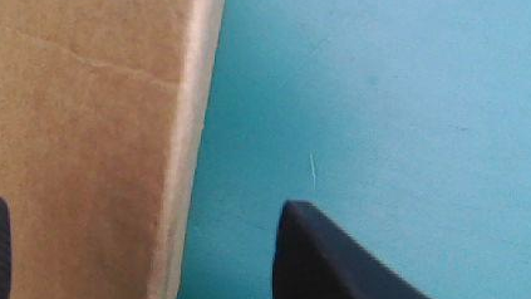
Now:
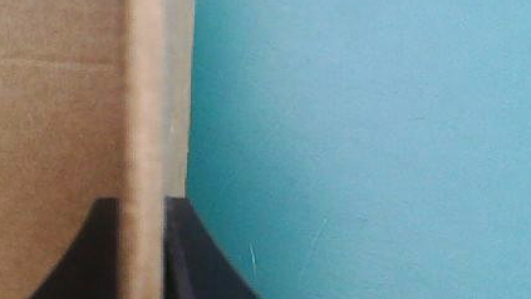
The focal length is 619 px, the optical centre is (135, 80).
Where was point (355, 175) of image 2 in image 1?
[444, 71]
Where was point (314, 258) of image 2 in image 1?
[378, 171]
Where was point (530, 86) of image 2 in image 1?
out of view
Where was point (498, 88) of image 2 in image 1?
out of view
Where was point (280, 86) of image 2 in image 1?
out of view
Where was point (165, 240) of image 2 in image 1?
on the gripper
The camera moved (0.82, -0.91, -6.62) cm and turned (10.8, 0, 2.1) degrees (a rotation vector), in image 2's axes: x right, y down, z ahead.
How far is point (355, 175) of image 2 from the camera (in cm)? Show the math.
Same point in image 1: (444, 71)
Lens distortion: small
Corrected for the turn = (444, 71) rotated by (-10.8, 0, -2.1) degrees = (450, 177)
Shift in x = 450 - 355 = 95 px
Pixels from centre = 450 - 135 = 315 px
Depth = (focal length * move right - pixels from centre * move ahead) / shift = (619 * 0.82 - 315 * (-6.62)) / 95 = (507.58 - (-2085.3)) / 95 = 2592.88 / 95 = 27.3 cm
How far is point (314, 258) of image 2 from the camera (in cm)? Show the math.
Same point in image 1: (378, 171)
Lens distortion: small
Corrected for the turn = (378, 171) rotated by (-10.8, 0, -2.1) degrees = (395, 285)
Shift in x = 395 - 314 = 81 px
Pixels from centre = 395 - 135 = 260 px
Depth = (focal length * move right - pixels from centre * move ahead) / shift = (619 * 0.82 - 260 * (-6.62)) / 81 = (507.58 - (-1721.2)) / 81 = 2228.78 / 81 = 27.5 cm
